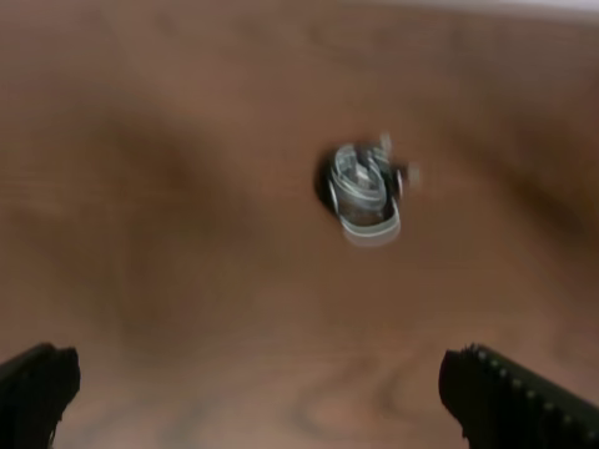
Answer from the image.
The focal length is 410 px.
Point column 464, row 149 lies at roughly 580 millimeters from the camera.
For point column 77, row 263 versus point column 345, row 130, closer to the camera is point column 77, row 263.
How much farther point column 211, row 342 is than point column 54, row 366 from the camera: 296 millimeters.
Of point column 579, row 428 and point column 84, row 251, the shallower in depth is point column 579, row 428.
